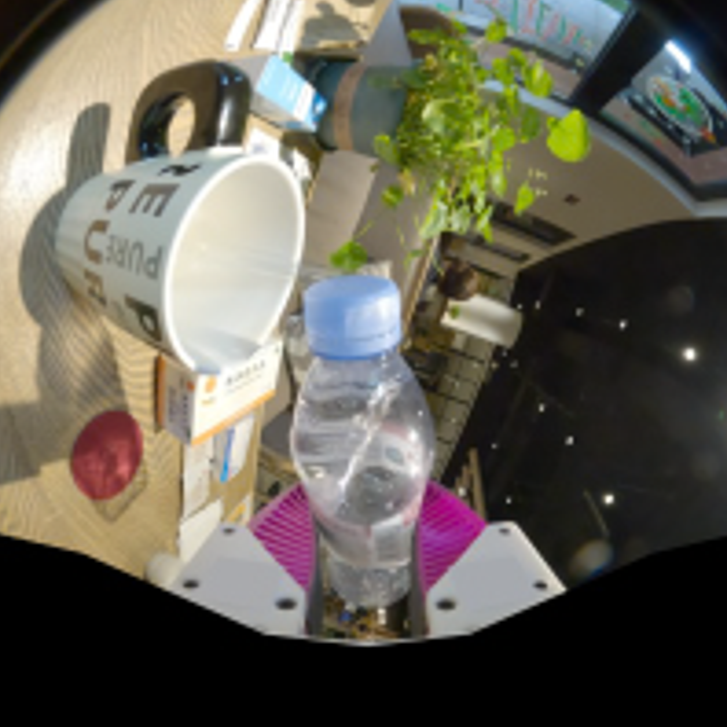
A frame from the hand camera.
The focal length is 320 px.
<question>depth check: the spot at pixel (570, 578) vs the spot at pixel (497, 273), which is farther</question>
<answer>the spot at pixel (497, 273)</answer>
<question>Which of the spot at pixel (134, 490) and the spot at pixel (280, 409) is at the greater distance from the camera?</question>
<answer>the spot at pixel (280, 409)</answer>
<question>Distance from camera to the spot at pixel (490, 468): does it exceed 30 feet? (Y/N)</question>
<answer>N</answer>
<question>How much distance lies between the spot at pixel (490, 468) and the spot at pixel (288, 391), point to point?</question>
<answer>15.3 feet</answer>
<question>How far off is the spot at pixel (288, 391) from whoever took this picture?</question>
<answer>3.9 feet</answer>
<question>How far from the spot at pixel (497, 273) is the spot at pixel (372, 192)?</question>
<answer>17.7 feet</answer>
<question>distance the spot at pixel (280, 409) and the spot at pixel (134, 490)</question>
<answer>3.1 feet</answer>
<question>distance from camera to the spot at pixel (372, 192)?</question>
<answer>3.9 feet</answer>
